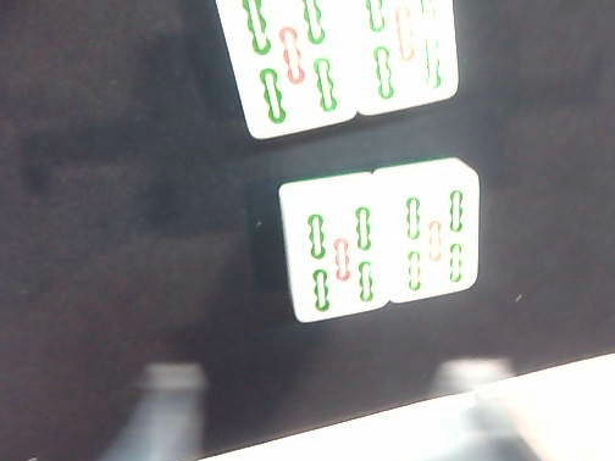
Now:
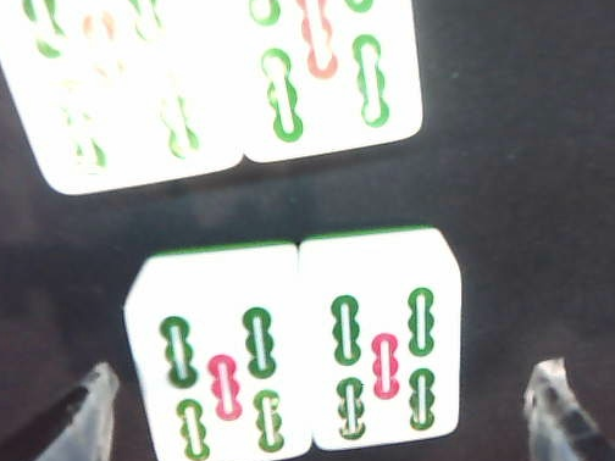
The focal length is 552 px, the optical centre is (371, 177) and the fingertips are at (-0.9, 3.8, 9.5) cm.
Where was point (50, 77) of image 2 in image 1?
[259, 65]
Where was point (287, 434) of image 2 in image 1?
[375, 290]
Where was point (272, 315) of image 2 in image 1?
[370, 211]
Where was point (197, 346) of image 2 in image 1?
[326, 233]
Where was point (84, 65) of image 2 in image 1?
[278, 58]
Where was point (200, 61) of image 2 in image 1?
[341, 54]
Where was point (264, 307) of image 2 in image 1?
[366, 206]
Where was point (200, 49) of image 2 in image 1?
[341, 47]
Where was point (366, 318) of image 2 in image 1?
[424, 210]
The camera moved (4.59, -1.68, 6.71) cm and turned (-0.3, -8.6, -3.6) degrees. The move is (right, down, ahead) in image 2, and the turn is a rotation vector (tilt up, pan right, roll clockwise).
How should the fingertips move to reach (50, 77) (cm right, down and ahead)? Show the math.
In image 1: (259, 65)
Lens distortion: small
Without the rotation = (259, 65) rotated by (0.3, 8.6, 3.6) degrees = (350, 60)
Parallax in x = 350 - 50 = 300 px
Pixels from centre = 350 - 371 = -21 px
Depth = (focal length * move right - pixels from centre * move ahead) / parallax = (552 * 4.59 - (-21) * 6.71) / 300 = (2533.68 - (-140.91)) / 300 = 2674.59 / 300 = 8.9 cm
Right of the camera = (x - centre x) * depth / focal length = (50 - 371) * 8.9 / 552 = -5.2 cm
Down from the camera = (y - centre y) * depth / focal length = (77 - 177) * 8.9 / 552 = -1.6 cm
From the fingertips = (right, down, depth) - fingertips = (-5.2, -1.6, 8.9) - (-0.9, 3.8, 9.5) = (-4.3, -5.4, -0.6) cm
Between the fingers? no
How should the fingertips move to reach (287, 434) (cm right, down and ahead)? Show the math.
In image 1: (375, 290)
Lens distortion: small
Without the rotation = (375, 290) rotated by (0.3, 8.6, 3.6) degrees = (451, 291)
Parallax in x = 451 - 287 = 164 px
Pixels from centre = 451 - 371 = 80 px
Depth = (focal length * move right - pixels from centre * move ahead) / parallax = (552 * 4.59 - 80 * 6.71) / 164 = (2533.68 - 536.8) / 164 = 1996.88 / 164 = 12.2 cm
Right of the camera = (x - centre x) * depth / focal length = (287 - 371) * 12.2 / 552 = -1.9 cm
Down from the camera = (y - centre y) * depth / focal length = (434 - 177) * 12.2 / 552 = 5.7 cm
From the fingertips = (right, down, depth) - fingertips = (-1.9, 5.7, 12.2) - (-0.9, 3.8, 9.5) = (-1.0, 1.9, 2.7) cm
Between the fingers? no
